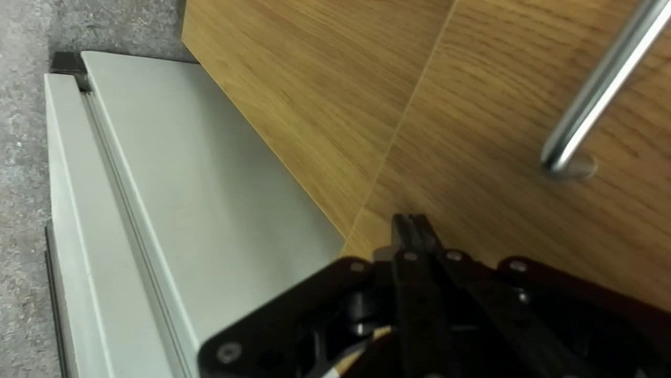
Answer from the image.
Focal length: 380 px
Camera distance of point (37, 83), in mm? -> 689
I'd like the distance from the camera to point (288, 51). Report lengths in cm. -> 39.4
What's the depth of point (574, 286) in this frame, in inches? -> 4.3
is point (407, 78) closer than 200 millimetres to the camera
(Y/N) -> N
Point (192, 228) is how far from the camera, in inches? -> 15.3
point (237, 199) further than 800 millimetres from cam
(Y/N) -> N
